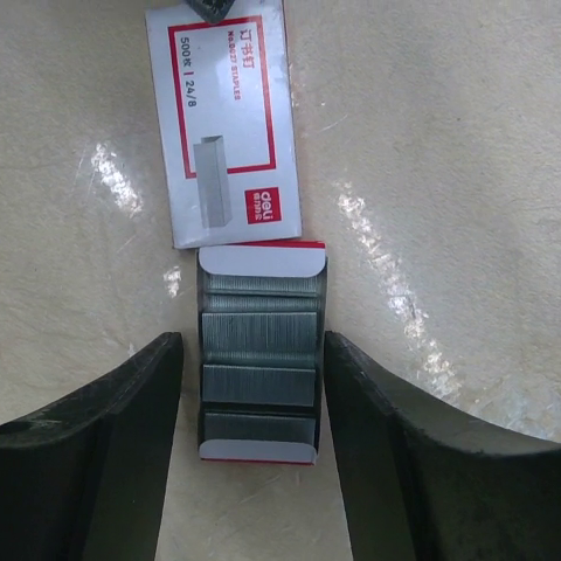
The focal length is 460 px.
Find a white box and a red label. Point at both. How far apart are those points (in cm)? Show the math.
White box: pixel (219, 75), depth ≈ 13.1 cm
Red label: pixel (263, 201), depth ≈ 13.5 cm
Gap across the image ≈ 3.7 cm
Depth gap = 13.5 − 13.1 = 0.4 cm
Total distance = √(gap across the image² + depth gap²) = √(3.7² + 0.4²) = 3.7 cm
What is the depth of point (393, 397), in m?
0.090
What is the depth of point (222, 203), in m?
0.136
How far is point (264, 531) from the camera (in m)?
0.163
